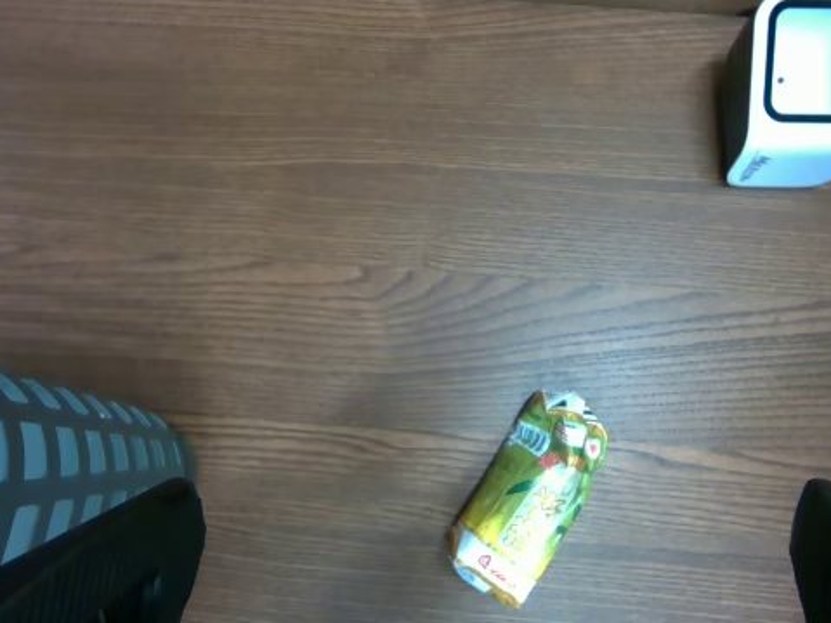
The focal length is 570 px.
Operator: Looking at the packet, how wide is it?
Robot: 0.07 m
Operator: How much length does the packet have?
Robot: 0.14 m
